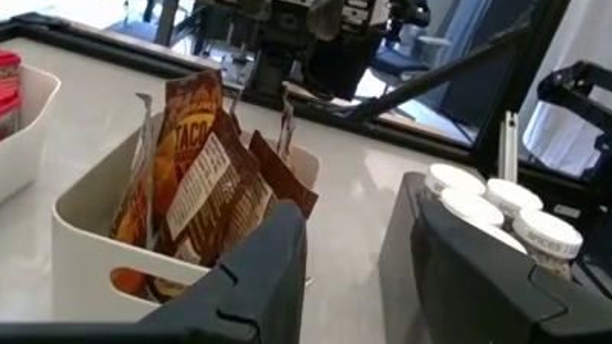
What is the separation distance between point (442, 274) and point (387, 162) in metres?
0.481

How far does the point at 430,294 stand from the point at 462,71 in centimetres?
62.4

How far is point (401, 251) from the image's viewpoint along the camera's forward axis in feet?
1.174

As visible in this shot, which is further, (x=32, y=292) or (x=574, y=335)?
(x=32, y=292)

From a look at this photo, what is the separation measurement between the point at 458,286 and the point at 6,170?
316mm

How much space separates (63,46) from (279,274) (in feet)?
1.939

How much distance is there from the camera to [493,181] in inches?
12.09

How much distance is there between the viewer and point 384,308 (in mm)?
344

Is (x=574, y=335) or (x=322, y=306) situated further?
(x=322, y=306)

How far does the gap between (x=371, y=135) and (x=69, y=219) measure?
0.435 m

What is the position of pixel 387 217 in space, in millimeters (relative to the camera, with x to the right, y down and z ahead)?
(74, 41, 453)

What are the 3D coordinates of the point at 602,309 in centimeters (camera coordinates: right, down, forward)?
(3.7, 1.7, 6.2)

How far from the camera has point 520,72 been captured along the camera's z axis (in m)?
0.660

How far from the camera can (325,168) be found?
0.499m

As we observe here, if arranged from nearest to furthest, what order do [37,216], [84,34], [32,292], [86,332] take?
[86,332] → [32,292] → [37,216] → [84,34]

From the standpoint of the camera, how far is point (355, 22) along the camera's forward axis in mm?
563

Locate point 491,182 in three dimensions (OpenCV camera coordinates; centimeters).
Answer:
(11.3, 0.6, 30.2)

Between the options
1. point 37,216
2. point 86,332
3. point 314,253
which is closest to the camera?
point 86,332

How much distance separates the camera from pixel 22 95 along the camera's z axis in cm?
34.8

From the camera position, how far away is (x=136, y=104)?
1.618ft

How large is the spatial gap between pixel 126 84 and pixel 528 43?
513 mm

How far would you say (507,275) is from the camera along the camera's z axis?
0.231 feet

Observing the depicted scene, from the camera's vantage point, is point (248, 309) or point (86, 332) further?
point (248, 309)
